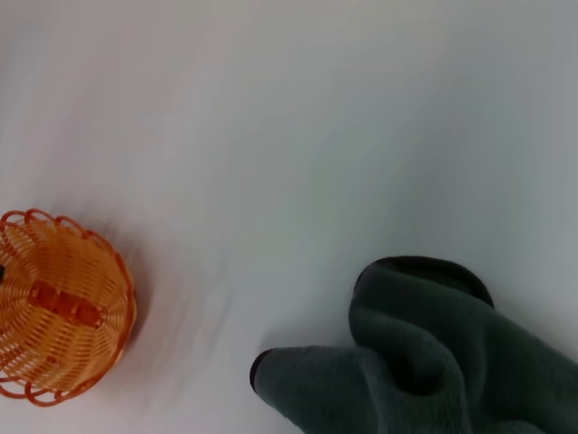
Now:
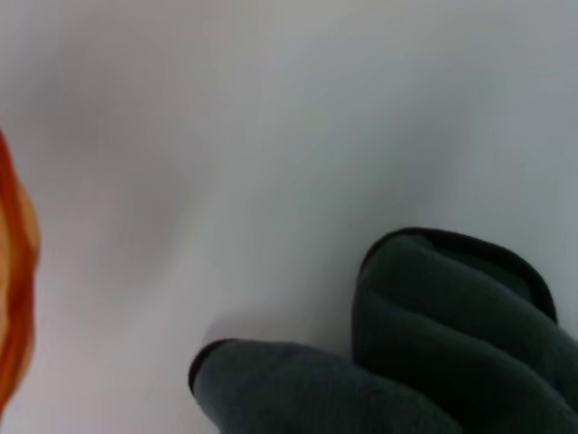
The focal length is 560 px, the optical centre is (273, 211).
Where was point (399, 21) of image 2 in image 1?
[365, 104]
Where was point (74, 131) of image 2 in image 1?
[143, 221]
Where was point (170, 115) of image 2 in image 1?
[208, 199]
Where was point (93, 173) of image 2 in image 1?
[160, 250]
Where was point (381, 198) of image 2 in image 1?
[368, 241]
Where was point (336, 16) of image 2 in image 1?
[318, 107]
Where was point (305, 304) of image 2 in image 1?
[323, 326]
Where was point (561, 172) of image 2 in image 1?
[500, 203]
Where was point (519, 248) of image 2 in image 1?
[475, 265]
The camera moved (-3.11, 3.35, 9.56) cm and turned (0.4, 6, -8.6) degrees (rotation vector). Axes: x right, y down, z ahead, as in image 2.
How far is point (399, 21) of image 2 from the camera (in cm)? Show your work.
Same point in image 1: (365, 104)
Lens distortion: small
Without the rotation = (365, 104) rotated by (-0.4, -6, 8.6) degrees = (320, 120)
Parallax in y = 120 - 21 = 99 px
Pixels from centre = 120 - 211 = -91 px
Depth = (focal length × move down - pixels from centre × move ahead) / parallax = (560 × 3.35 - (-91) × 9.56) / 99 = (1876 - (-869.96)) / 99 = 2745.96 / 99 = 27.7 cm
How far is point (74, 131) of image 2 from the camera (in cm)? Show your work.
Same point in image 1: (143, 221)
Lens distortion: small
Without the rotation = (143, 221) rotated by (-0.4, -6, 8.6) degrees = (79, 201)
Parallax in y = 201 - 131 = 70 px
Pixels from centre = 201 - 211 = -10 px
Depth = (focal length × move down - pixels from centre × move ahead) / parallax = (560 × 3.35 - (-10) × 9.56) / 70 = (1876 - (-95.6)) / 70 = 1971.6 / 70 = 28.2 cm
